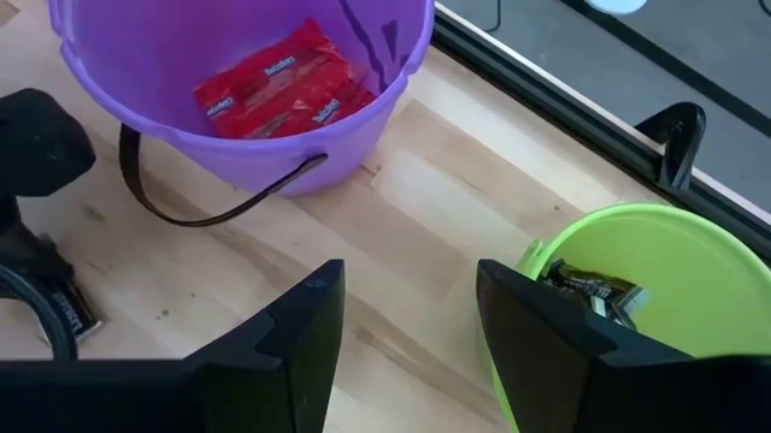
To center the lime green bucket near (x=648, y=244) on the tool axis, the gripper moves 14.6 cm right and 4.2 cm down.
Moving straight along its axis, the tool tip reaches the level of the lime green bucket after 11.4 cm.
